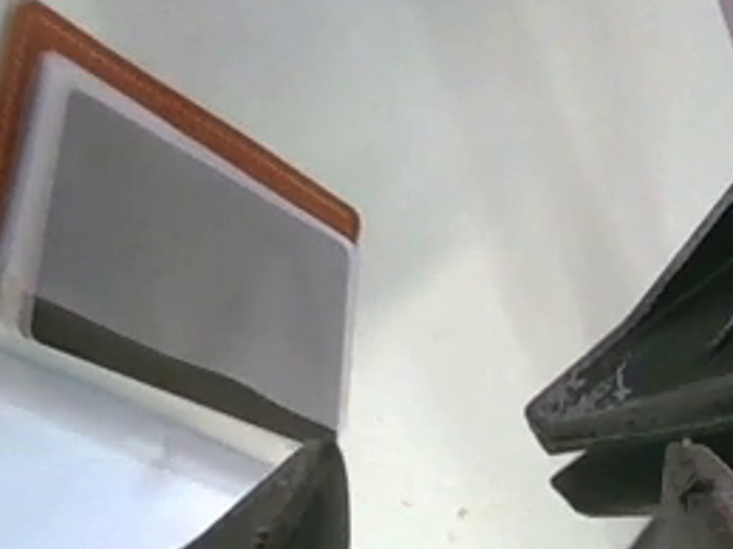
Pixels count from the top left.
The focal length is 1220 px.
[INFO] point (550, 21) observed depth: 46.2 centimeters
[INFO] front-most of point (728, 496), point (26, 168): Point (728, 496)
[INFO] 3D dist point (550, 21) to point (728, 496): 36.7 centimeters
